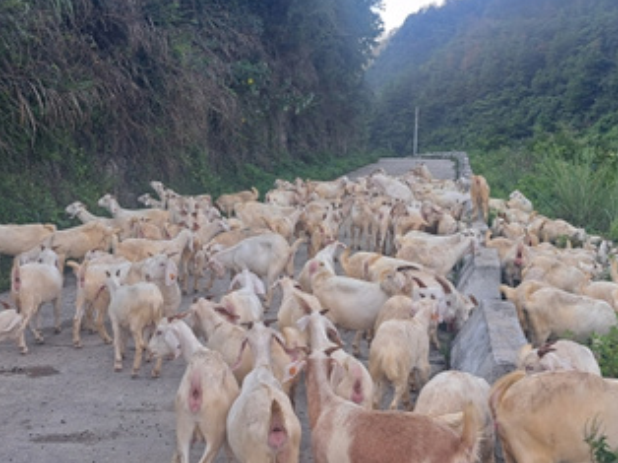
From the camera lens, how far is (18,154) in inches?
489

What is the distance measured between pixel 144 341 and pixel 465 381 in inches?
157

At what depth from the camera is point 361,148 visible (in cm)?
4358

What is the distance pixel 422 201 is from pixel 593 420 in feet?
35.7

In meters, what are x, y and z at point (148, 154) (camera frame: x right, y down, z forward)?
(-3.21, -1.54, 16.09)

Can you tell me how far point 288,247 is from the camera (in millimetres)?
9953

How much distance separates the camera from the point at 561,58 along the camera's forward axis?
4613cm

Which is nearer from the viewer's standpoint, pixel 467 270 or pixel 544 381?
pixel 544 381

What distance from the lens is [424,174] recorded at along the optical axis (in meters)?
21.5

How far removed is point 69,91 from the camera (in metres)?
13.0

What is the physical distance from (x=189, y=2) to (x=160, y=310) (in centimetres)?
1505

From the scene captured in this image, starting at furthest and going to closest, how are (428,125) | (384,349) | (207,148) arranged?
(428,125) > (207,148) > (384,349)

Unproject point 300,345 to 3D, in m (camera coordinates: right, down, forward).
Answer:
(-0.06, 0.79, 5.50)

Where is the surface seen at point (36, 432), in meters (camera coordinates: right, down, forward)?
(-2.02, 1.49, 5.94)

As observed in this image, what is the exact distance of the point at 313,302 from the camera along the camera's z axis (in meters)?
6.77

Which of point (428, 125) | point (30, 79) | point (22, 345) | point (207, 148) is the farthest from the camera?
point (428, 125)

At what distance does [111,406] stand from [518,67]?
159 feet

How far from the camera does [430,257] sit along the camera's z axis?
9759mm

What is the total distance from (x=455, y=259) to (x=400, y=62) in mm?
72170

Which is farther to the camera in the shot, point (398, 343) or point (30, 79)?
point (30, 79)

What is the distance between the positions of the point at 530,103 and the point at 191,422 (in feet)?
146

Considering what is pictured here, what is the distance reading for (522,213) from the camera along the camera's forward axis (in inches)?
563
